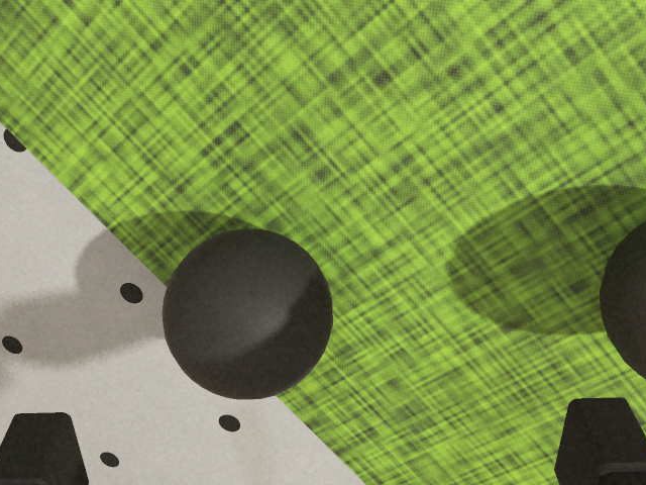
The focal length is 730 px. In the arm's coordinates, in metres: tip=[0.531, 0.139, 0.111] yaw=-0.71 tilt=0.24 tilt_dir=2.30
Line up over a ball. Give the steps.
Ball: pixel (247, 314)
Going straight down, the gripper lands at: (386, 221)
Offset right in the image: about -0.027 m
Offset up in the image: about -0.006 m
Image right, in the arm's axes = (cos(yaw), sin(yaw)) = (cos(-0.71), sin(-0.71)) = (0.758, -0.652)
Image up, in the arm's axes = (-sin(yaw), cos(yaw)) = (0.652, 0.758)
Move = offset right * image right + offset up * image up = -0.027 * (0.758, -0.652) + (-0.006) * (0.652, 0.758) = (-0.024, 0.013) m
Target = tip + move = (0.531, 0.139) + (-0.024, 0.013) = (0.507, 0.152) m
Length of the move = sqrt((-0.024)^2 + 0.013^2) = 0.027 m
Lined up before the move (within 0.02 m)? 0.027 >= 0.02, so no
